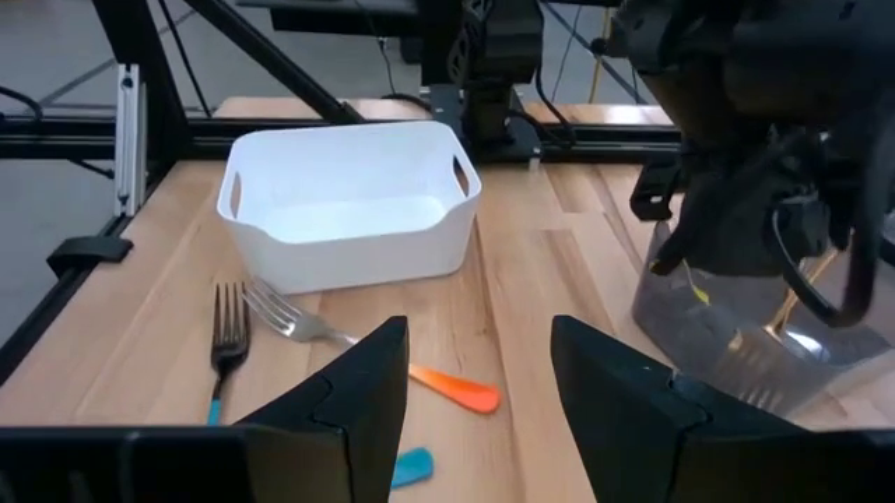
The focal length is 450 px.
Q1. With x increasing toward the image's left edge, which of the orange-handled fork at (x=455, y=387) or the blue handle at (x=214, y=412) has the larger x?
A1. The blue handle.

Q2. If the photo were flipped vertically, which side would the blue handle at (x=214, y=412) be on, right or left?
A2. Left.

